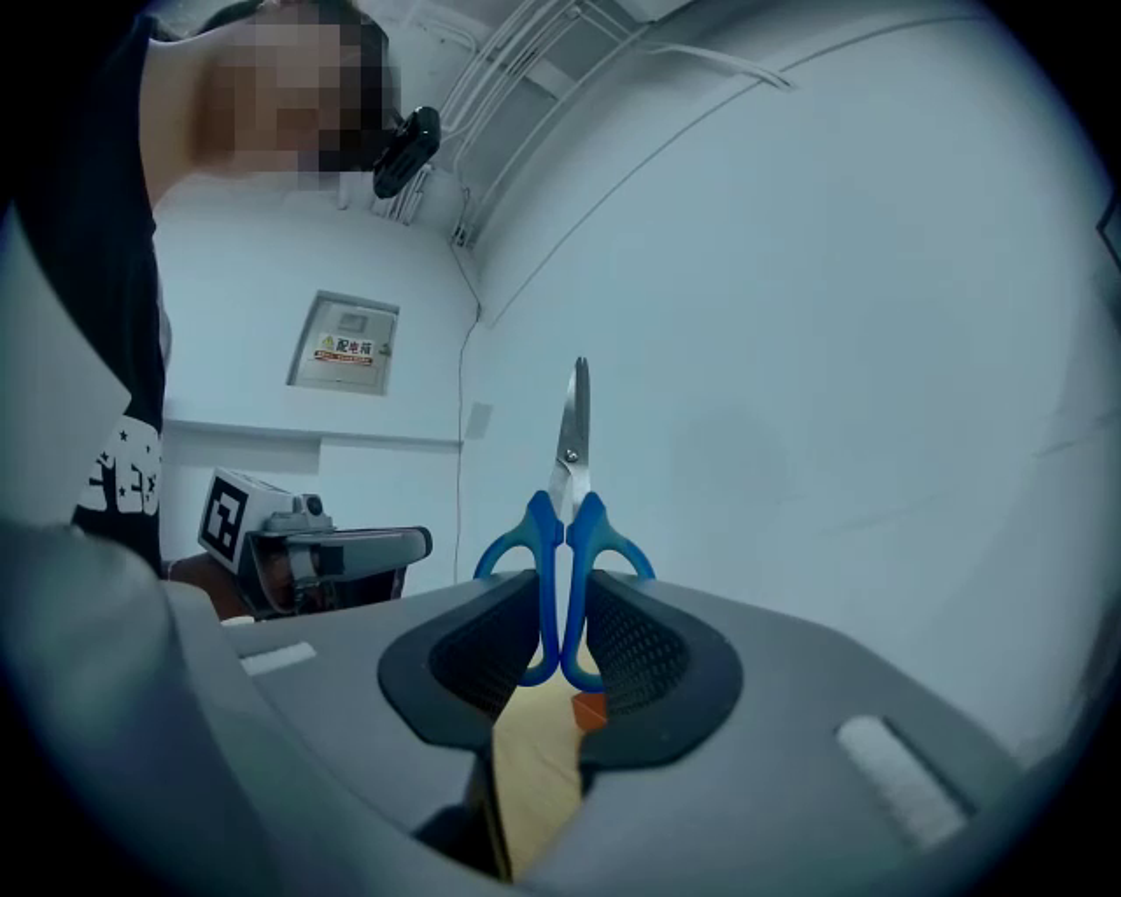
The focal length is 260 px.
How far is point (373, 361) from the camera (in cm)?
112.0
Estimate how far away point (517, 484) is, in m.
1.08
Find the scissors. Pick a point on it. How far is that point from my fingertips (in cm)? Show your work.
Where the fingertips would meet: pixel (546, 567), depth ≈ 10.7 cm
Scissors: pixel (538, 531), depth ≈ 11.2 cm
Ahead = object depth - fingertip depth = 11.2 - 10.7 = 0.5 cm
Right of the fingertips ≈ -0.4 cm
Down from the fingertips ≈ -1.4 cm
Total distance = sqrt(ahead^2 + right^2 + down^2) = sqrt(0.5^2 + (-0.4)^2 + (-1.4)^2) = 1.5 cm
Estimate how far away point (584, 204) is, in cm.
85.7
